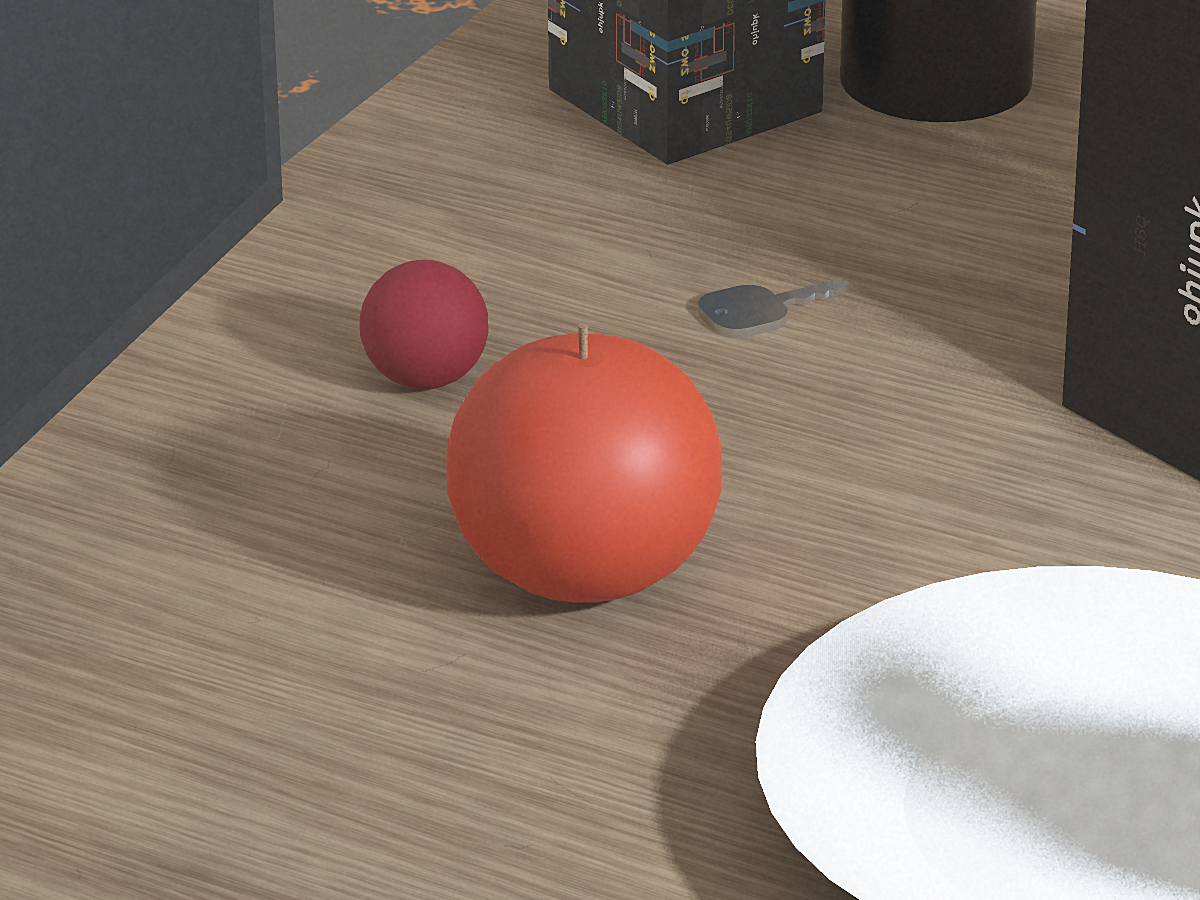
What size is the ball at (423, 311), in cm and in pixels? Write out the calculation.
True size ≈ 3.9 cm
Edge pixels: (423, 260), (423, 388)
Size in the image = 388 - 260 = 128 px
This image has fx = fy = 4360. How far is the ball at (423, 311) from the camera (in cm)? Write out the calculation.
Depth = focal length × true size / size in the image = 4360 × 3.9 / 128 = 132.8 cm
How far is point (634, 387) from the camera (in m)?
1.214
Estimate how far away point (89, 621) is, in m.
1.240
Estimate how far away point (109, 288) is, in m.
1.121
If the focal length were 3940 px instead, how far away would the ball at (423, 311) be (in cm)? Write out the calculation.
Depth = focal length × true size / size in the image = 3940 × 3.9 / 128 = 120.0 cm
